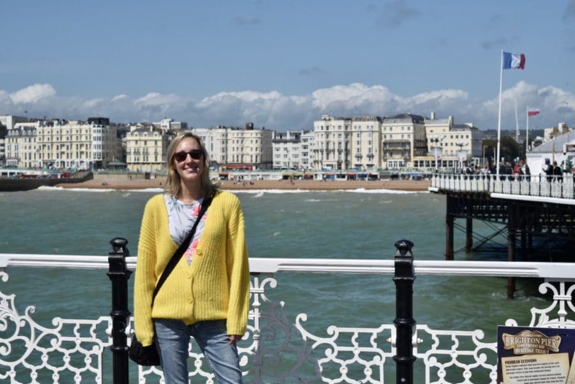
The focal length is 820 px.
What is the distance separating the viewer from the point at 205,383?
13672 mm

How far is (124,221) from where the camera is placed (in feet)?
206

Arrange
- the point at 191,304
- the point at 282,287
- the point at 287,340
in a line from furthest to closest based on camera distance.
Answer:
1. the point at 282,287
2. the point at 287,340
3. the point at 191,304

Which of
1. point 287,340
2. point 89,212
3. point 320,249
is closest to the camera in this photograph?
point 287,340

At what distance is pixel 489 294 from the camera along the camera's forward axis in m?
23.8

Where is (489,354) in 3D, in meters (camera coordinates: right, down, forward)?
(3.82, 3.07, 15.59)

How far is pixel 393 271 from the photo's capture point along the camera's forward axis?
4863 mm

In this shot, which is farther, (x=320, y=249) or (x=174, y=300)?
(x=320, y=249)

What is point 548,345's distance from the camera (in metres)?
4.69

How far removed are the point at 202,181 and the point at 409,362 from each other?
1.64 meters

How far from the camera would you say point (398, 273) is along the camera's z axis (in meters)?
4.74

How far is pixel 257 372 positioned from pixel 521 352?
5.21ft

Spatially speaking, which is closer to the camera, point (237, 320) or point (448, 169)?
point (237, 320)

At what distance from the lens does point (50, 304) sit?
21.5 m

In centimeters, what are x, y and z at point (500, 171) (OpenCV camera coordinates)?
(963, -91, 3719)

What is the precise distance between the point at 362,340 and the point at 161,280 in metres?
12.6

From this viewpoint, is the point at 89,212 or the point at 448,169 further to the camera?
the point at 89,212

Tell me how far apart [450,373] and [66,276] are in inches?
626

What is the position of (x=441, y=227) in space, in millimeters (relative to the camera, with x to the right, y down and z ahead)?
(10349, 2388, 55438)

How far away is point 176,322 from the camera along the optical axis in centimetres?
429

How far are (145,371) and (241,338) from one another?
4.99 feet

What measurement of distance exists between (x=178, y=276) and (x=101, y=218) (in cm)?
6358

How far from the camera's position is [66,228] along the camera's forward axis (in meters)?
55.2
